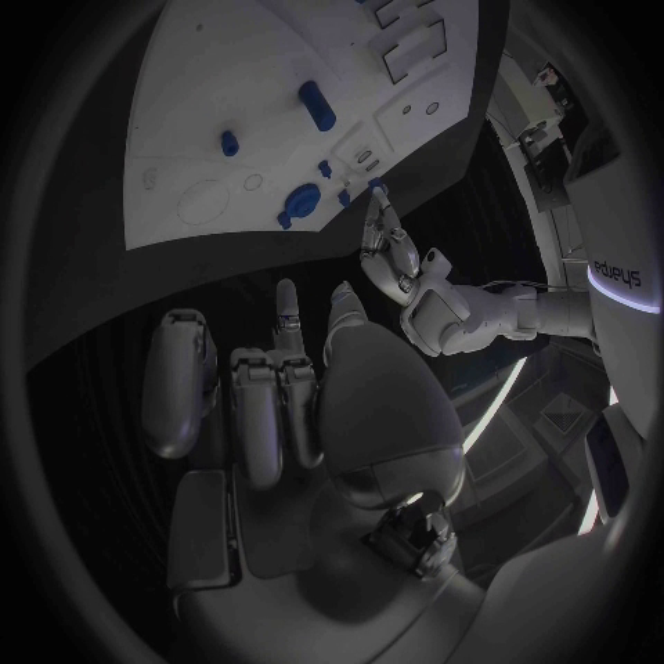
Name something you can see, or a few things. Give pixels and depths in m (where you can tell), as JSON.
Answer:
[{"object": "knob", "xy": [299, 202], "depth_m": 0.258}, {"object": "board", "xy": [235, 69]}]

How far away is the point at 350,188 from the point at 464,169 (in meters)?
0.480

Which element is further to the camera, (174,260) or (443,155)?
(443,155)

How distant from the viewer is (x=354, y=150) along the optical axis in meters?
0.208

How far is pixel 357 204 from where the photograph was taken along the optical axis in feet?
1.322

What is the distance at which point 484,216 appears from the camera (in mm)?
1015

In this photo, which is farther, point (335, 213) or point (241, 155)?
point (335, 213)

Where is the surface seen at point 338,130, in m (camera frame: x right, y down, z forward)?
(0.012, -0.195, 0.174)

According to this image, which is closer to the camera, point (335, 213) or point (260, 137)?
point (260, 137)

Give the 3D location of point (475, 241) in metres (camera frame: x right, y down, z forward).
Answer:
(1.129, -0.557, 1.100)

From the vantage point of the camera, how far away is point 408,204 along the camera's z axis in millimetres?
570

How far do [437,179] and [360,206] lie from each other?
295 millimetres

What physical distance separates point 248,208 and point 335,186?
155 mm

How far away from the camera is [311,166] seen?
0.216 meters

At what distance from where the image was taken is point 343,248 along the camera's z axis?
0.729 m

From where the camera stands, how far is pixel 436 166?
0.366m

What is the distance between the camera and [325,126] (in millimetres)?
109

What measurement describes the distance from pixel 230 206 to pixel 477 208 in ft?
5.371
